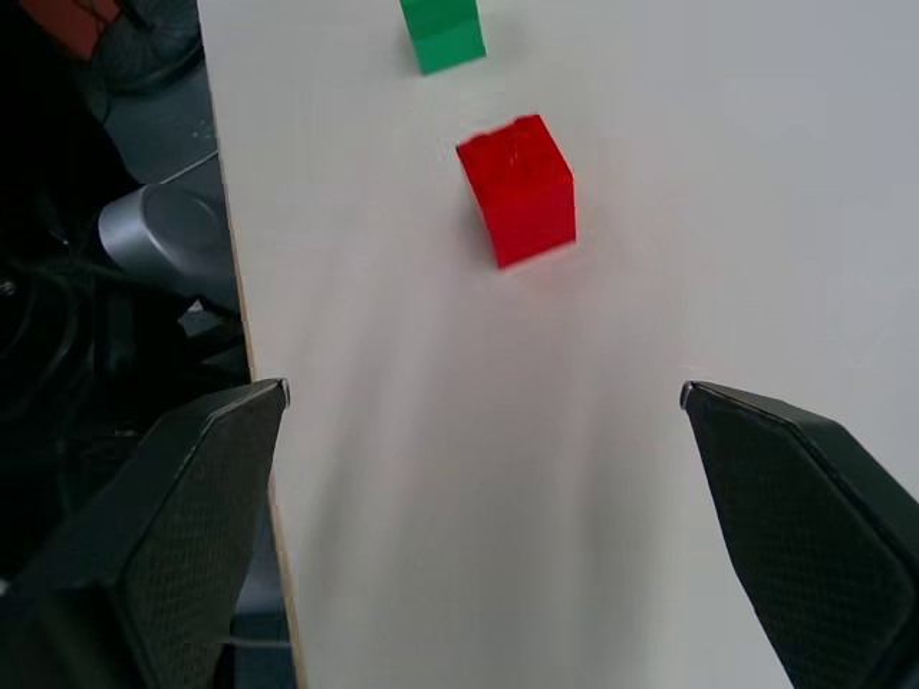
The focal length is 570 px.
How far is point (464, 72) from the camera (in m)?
0.26
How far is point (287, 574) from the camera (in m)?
0.18
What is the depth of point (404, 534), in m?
0.18
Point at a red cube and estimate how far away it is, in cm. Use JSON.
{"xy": [519, 172], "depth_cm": 17.3}
